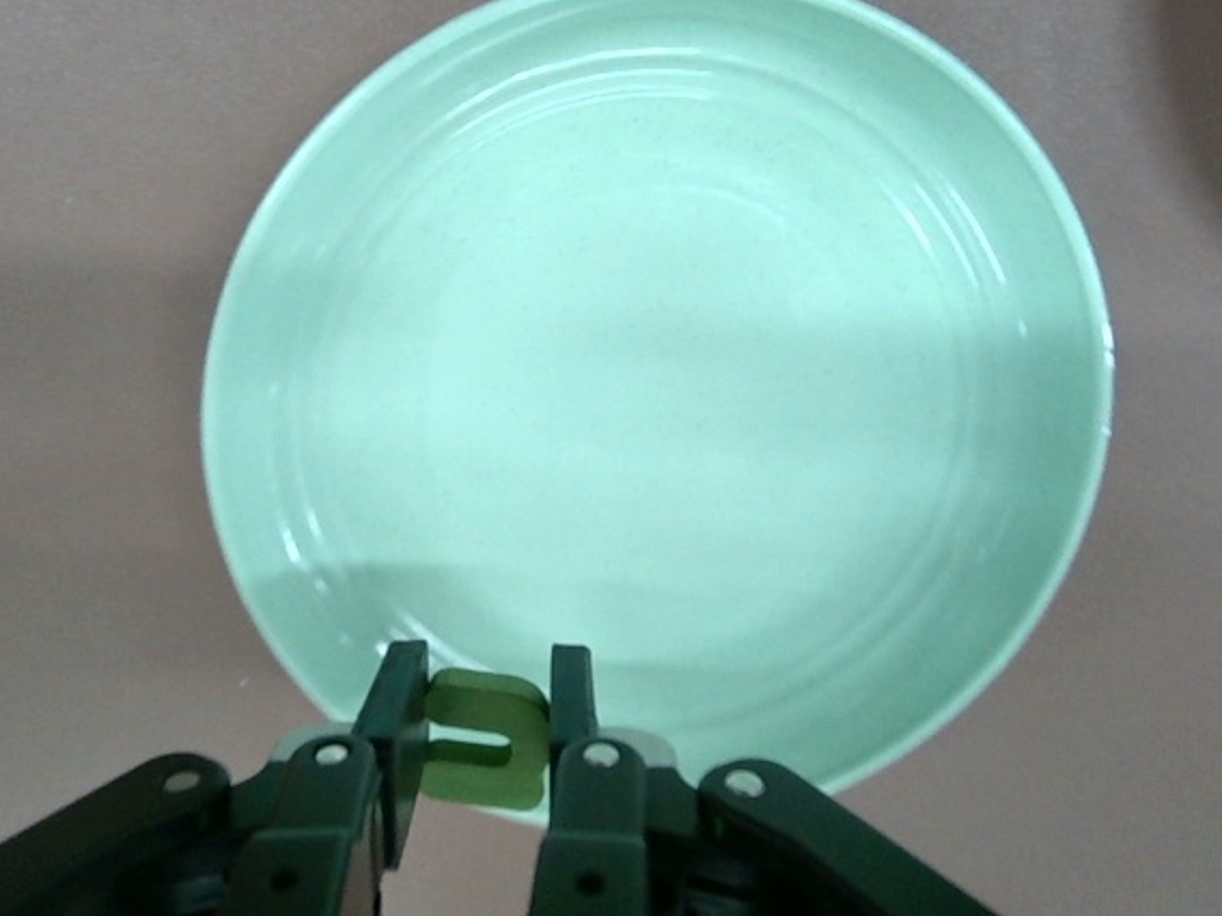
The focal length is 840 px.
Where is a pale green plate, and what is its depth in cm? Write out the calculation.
Pixel: (664, 332)
Opposite edges: (225, 293), (1106, 436)
Apparent span = √((1106 - 225)² + (436 - 293)²) = 893 px
Physical span ≈ 19.1 cm
Depth = focal length × physical span / apparent span = 840 × 19.1 / 893 = 18.0 cm
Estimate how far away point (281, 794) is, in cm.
10.9
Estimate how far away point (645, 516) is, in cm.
21.1
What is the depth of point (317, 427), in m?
0.20
